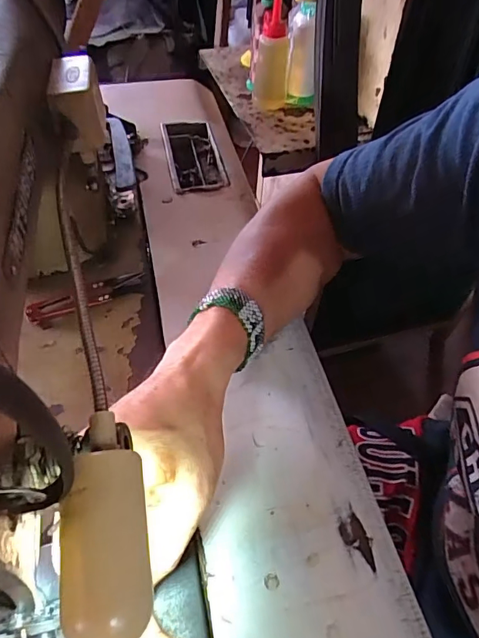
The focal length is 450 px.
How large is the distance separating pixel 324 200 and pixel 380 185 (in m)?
0.05

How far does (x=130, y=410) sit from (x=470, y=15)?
53.8 cm

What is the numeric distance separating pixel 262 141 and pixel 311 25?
0.553 feet

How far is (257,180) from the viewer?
629 mm

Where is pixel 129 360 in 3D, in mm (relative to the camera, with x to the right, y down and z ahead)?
(-87, 32, 353)

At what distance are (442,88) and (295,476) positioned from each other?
19.16 inches

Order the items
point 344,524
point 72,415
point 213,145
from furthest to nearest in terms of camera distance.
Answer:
point 213,145
point 72,415
point 344,524

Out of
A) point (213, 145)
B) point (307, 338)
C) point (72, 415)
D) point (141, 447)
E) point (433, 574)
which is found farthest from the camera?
point (213, 145)

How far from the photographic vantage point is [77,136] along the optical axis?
0.29 m

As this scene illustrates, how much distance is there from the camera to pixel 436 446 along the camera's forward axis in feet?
1.60

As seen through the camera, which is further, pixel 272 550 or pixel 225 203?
pixel 225 203

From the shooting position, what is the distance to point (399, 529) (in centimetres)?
46.3

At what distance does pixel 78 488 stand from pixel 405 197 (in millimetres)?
275

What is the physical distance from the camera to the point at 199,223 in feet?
1.49

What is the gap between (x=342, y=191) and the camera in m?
0.36

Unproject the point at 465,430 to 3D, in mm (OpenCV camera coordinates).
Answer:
(164, 81, 338)

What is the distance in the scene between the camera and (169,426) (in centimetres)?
23.8

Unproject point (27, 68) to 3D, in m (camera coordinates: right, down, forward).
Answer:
(-0.123, -0.146, 0.255)

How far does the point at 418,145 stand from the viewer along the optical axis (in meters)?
0.31

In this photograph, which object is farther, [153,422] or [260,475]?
[260,475]

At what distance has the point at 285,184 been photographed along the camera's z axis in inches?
25.27

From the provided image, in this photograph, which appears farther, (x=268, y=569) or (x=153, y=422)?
(x=268, y=569)

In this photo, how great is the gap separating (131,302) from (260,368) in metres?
0.13
